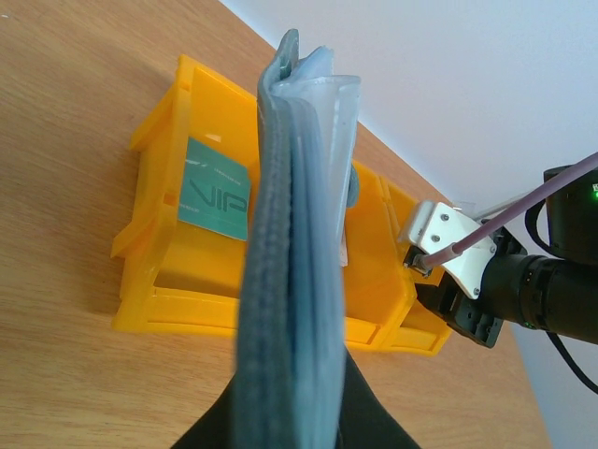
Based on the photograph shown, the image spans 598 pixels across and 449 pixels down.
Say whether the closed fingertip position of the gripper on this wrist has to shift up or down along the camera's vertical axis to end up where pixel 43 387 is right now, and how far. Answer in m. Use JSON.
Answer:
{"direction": "down", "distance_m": 0.050}

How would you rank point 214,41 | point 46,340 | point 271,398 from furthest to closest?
point 214,41 → point 46,340 → point 271,398

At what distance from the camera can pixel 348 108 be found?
0.12 metres

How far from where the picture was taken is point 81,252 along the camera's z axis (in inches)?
8.84

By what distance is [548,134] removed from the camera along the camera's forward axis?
715mm

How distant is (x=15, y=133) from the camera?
22.7 cm

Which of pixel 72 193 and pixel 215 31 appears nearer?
pixel 72 193

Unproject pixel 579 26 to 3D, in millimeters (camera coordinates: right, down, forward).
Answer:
(423, -291, 542)

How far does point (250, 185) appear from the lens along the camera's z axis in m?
0.33

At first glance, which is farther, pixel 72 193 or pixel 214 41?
pixel 214 41

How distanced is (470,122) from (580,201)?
515mm

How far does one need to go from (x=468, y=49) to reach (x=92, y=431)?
655mm

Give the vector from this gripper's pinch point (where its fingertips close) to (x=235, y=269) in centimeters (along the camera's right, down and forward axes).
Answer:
(-5.0, 0.5, 20.4)

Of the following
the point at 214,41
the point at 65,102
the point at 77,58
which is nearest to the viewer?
the point at 65,102

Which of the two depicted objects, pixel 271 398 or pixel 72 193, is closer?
pixel 271 398

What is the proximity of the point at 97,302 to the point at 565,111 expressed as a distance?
2.647 ft

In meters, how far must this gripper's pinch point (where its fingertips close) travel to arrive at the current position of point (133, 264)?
0.15

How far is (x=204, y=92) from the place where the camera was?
26.9 centimetres

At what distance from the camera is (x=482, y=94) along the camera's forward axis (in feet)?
2.09

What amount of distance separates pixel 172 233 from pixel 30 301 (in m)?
0.09

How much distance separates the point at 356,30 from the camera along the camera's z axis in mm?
543

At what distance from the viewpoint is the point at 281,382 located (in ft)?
0.20

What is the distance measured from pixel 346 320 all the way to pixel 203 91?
0.21 m

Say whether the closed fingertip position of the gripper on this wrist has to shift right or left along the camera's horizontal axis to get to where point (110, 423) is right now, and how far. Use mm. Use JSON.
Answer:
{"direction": "left", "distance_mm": 102}

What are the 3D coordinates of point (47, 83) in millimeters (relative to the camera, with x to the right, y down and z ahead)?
(-176, -97, 256)

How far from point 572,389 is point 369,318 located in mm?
589

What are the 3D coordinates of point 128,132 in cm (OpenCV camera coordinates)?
(-13.2, -7.1, 28.7)
